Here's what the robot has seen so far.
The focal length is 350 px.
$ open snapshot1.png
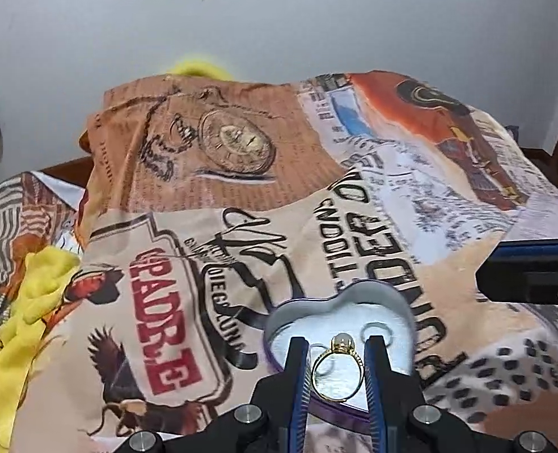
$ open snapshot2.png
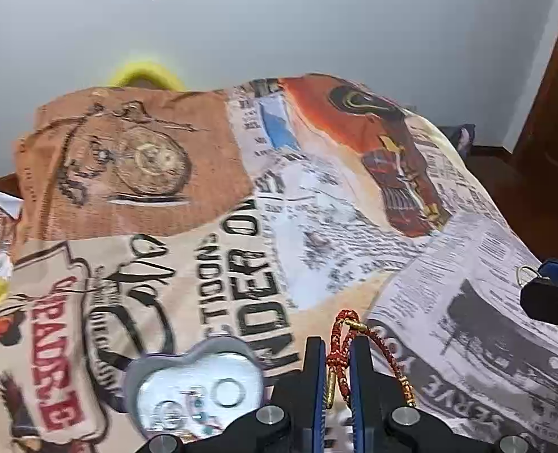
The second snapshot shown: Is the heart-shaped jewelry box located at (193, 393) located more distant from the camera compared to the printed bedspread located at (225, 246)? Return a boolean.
false
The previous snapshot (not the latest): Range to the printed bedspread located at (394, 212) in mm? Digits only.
345
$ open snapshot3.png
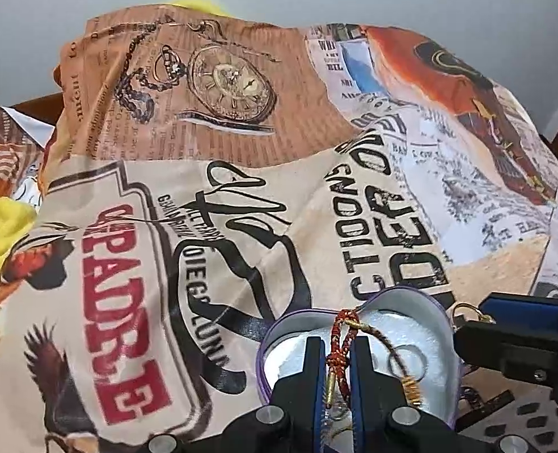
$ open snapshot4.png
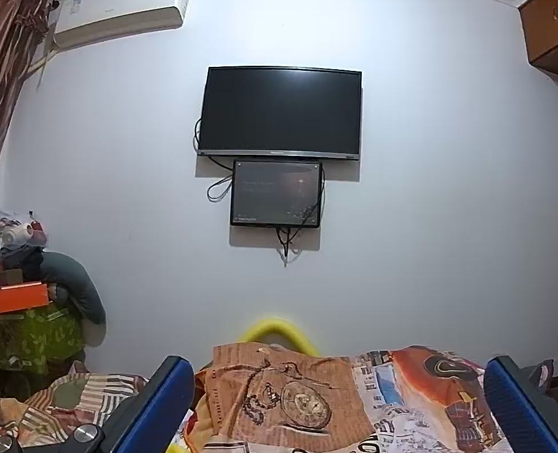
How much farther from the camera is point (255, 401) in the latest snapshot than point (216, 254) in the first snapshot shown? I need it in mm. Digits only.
358
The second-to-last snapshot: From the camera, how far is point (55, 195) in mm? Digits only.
308
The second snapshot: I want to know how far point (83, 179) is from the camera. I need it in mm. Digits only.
437
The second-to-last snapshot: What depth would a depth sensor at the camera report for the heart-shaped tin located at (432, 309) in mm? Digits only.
167
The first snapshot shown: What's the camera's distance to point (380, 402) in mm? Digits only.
79
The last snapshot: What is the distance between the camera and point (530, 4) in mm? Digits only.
1398
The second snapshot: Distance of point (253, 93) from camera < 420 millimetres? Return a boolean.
false
